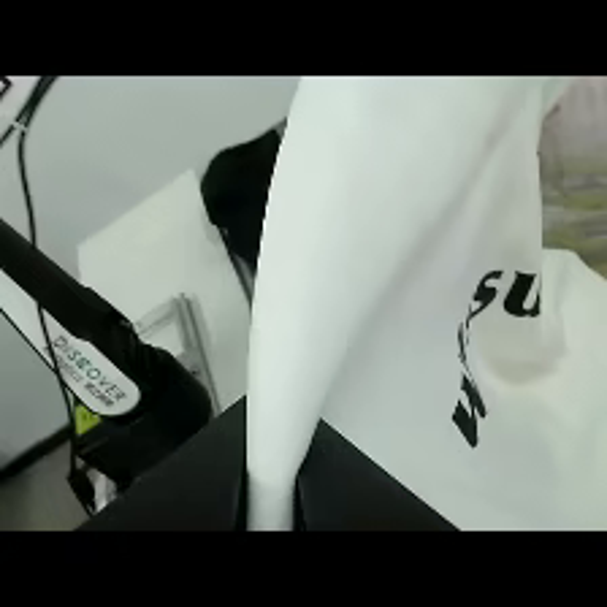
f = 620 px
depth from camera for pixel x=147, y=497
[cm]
12.9 centimetres.

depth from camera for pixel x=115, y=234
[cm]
113.6 centimetres.

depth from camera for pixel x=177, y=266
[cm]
96.9 centimetres.

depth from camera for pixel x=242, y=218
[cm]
88.3 centimetres.

